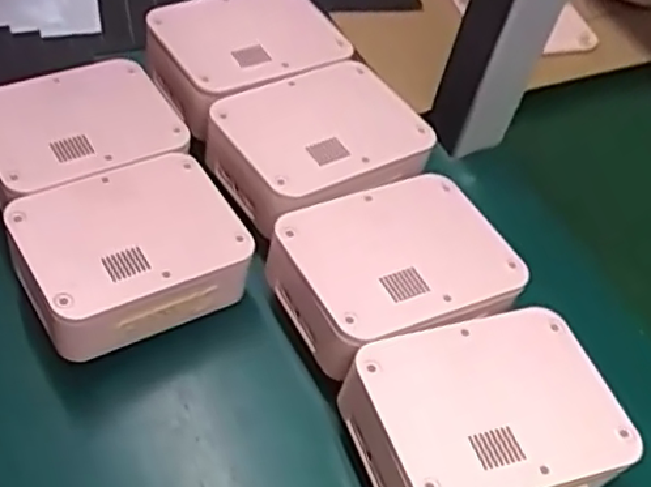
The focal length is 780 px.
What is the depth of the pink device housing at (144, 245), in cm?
47.9
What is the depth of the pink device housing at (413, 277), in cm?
45.8
